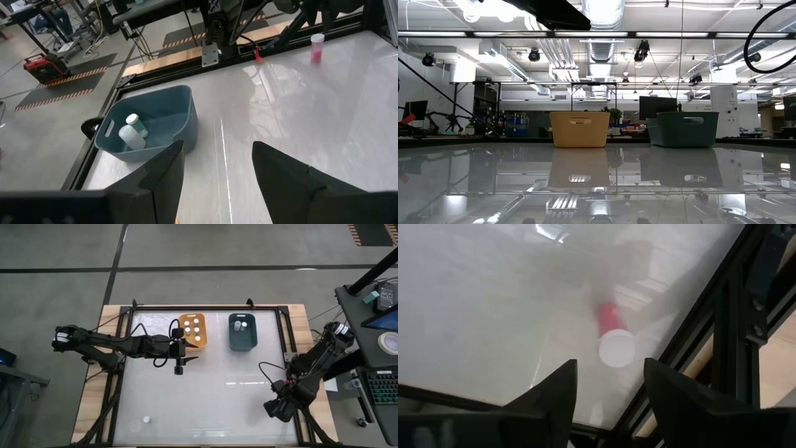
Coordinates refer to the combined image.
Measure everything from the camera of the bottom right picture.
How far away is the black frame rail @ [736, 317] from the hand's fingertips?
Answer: 9.5cm.
